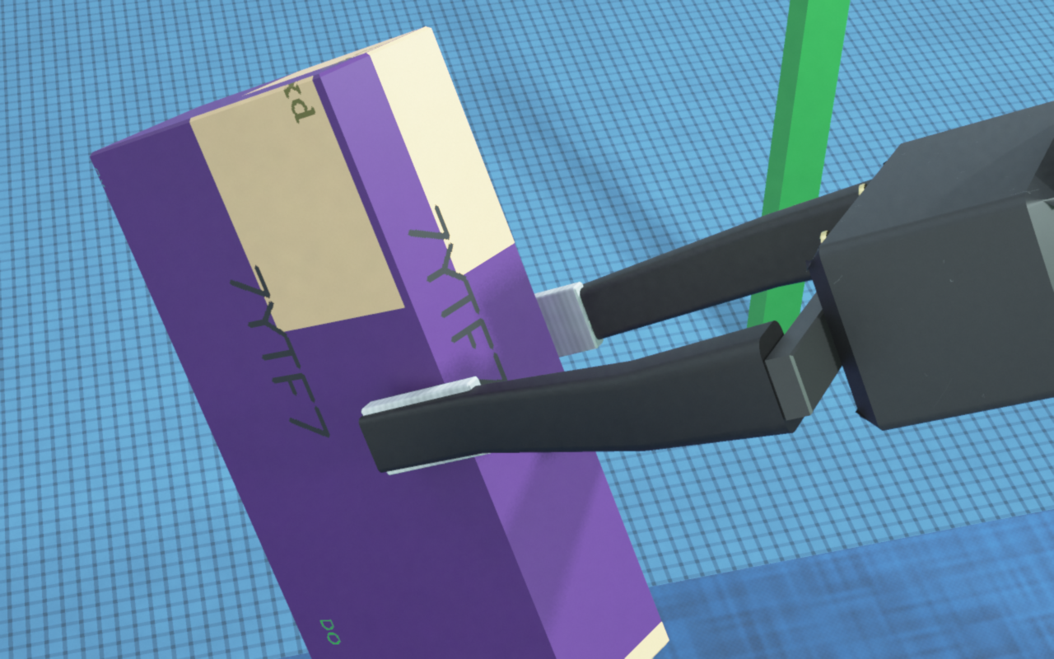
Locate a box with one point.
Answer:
(348, 303)

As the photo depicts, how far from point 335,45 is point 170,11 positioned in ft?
0.828

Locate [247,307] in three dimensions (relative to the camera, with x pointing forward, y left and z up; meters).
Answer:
(0.425, 0.069, 0.005)

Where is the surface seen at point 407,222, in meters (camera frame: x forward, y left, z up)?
(0.392, 0.027, 0.024)

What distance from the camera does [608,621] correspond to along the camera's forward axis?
426 millimetres

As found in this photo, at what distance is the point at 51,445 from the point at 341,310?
1.504 m

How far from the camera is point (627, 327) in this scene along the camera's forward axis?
44.2cm

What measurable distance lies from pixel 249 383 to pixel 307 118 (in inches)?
3.25

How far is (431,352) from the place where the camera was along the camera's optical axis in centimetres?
39.3

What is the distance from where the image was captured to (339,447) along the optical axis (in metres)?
0.426

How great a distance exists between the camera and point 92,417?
73.23 inches

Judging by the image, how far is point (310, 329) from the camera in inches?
16.31

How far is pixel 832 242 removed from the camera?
1.101 ft

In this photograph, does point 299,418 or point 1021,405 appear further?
point 1021,405

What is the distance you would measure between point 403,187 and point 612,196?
1.752m

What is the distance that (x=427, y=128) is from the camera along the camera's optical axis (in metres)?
0.401

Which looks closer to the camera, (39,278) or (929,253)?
(929,253)

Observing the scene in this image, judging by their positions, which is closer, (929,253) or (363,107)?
(929,253)
